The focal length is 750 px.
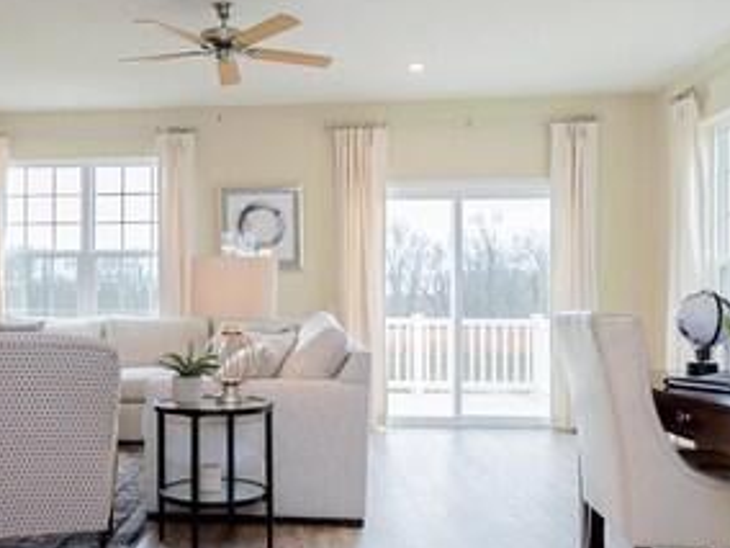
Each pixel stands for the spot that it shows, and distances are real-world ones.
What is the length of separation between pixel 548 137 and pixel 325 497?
3.84m

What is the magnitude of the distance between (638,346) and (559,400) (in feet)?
13.2

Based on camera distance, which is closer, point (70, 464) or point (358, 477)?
point (70, 464)

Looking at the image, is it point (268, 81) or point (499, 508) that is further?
point (268, 81)

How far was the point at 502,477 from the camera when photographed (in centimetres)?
451

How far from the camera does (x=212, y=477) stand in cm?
323

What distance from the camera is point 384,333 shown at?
6098mm

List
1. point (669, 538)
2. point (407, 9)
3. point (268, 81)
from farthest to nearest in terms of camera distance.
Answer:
point (268, 81) → point (407, 9) → point (669, 538)

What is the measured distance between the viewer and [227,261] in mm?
3210

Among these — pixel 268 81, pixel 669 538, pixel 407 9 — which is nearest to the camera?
pixel 669 538

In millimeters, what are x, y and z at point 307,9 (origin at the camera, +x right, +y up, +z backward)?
(-336, 1471, -4196)

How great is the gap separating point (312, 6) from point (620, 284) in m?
3.45

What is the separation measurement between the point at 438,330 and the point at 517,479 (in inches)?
77.7

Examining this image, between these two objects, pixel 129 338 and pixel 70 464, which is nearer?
pixel 70 464

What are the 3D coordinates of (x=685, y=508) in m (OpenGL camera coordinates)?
(0.89, -0.66, -2.18)

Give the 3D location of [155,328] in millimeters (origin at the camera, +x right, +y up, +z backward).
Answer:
(-1677, -431, -5846)

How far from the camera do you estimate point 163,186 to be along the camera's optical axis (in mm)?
6182

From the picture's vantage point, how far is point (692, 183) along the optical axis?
5333mm

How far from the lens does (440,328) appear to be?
627 cm

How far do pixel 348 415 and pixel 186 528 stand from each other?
0.90m

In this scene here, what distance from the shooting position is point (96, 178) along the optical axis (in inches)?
253

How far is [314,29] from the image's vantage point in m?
4.54

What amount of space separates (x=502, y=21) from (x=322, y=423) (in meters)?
2.61
